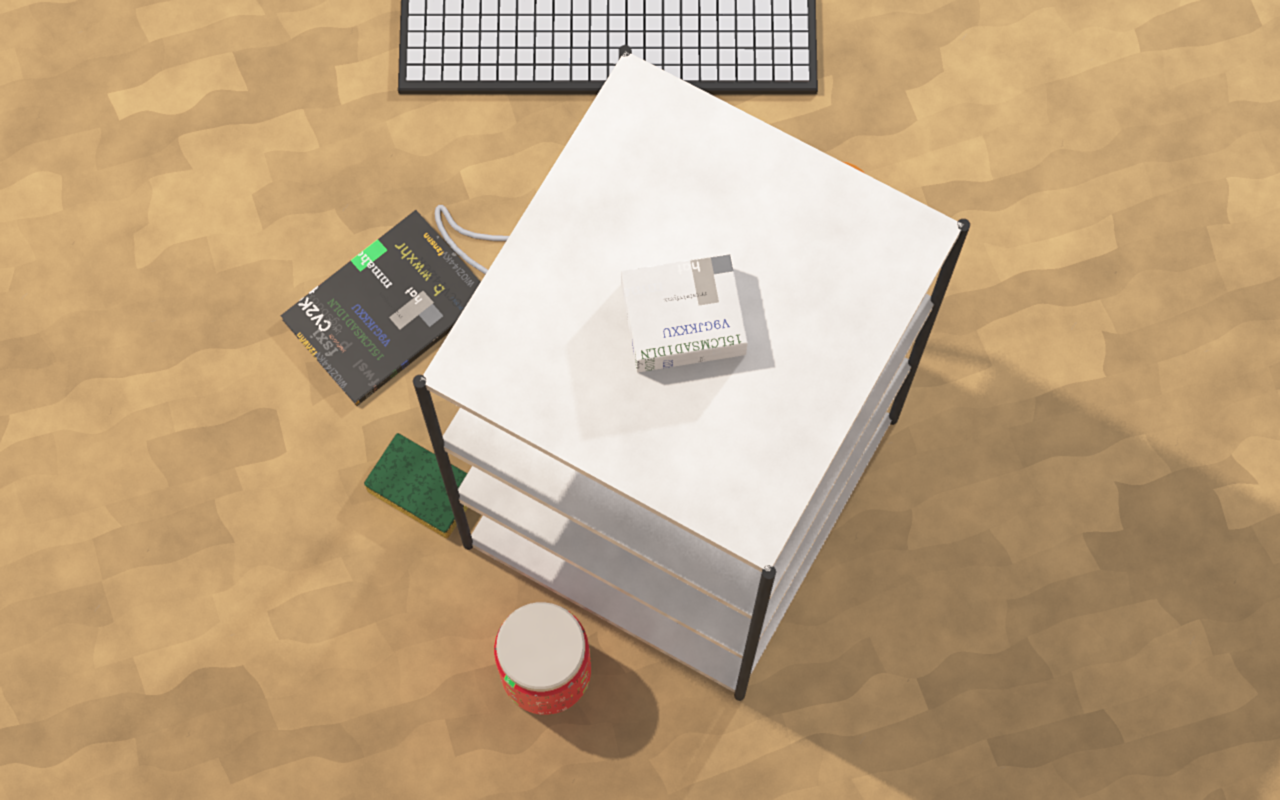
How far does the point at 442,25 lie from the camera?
239.5cm

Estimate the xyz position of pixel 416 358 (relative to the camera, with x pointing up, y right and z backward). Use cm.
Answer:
(4.1, -22.3, -230.0)

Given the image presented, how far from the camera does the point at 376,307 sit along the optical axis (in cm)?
230.2

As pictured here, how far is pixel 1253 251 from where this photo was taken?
2336 millimetres

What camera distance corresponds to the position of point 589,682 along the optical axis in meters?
2.204

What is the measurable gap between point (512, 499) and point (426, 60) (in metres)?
0.550

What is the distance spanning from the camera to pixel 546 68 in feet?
7.800

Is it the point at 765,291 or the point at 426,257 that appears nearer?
the point at 765,291

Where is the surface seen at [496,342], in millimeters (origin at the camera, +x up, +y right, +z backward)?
(44, -109, -1754)

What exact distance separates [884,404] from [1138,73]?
543 millimetres

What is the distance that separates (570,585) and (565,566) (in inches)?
0.77

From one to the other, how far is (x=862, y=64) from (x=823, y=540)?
0.516m

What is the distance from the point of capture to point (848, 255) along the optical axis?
69.90 inches

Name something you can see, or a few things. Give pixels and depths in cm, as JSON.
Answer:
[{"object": "jar", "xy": [543, 658], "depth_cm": 208.5}, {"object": "box", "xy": [683, 313], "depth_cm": 173.1}]

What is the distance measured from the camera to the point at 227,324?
7.586ft

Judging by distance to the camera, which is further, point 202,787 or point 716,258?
point 202,787

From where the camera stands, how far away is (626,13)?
239.9 cm

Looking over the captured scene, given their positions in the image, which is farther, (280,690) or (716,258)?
(280,690)
